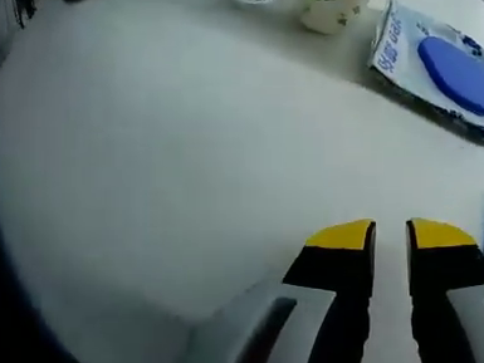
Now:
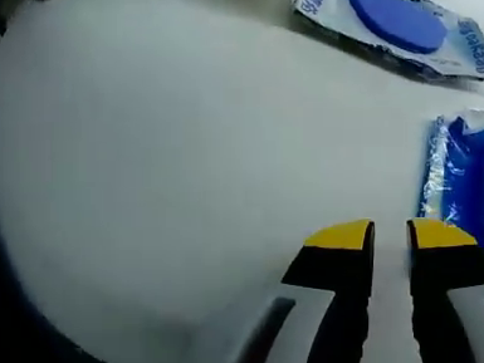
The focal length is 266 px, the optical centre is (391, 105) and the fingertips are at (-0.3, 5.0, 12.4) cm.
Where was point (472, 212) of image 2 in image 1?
out of view
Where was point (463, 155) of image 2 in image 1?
out of view
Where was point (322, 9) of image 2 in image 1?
[397, 66]
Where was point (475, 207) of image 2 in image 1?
out of view
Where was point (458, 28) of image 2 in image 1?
out of view
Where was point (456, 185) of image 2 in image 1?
out of view
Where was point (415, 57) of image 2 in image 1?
[482, 122]
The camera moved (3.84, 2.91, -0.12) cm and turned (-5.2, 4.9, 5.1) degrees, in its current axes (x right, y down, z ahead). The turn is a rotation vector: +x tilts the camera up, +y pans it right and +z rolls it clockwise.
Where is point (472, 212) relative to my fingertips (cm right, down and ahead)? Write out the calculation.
In image 1: out of view, so can't triangulate
Depth by eye ~ 17.2 cm
Right of the camera ~ 5.7 cm
Down from the camera ~ 7.7 cm
From the fingertips = (right, down, depth) - fingertips = (5.7, 7.7, 17.2) - (-0.3, 5.0, 12.4) = (6.0, 2.7, 4.8) cm
Between the fingers? no
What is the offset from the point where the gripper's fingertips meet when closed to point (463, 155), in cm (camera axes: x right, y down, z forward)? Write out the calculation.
In image 1: out of view, so can't triangulate
Depth by eye ~ 20.0 cm
Right of the camera ~ 5.6 cm
Down from the camera ~ 3.9 cm
From the fingertips = (right, down, depth) - fingertips = (5.6, 3.9, 20.0) - (-0.3, 5.0, 12.4) = (5.9, -1.1, 7.6) cm
Between the fingers? no
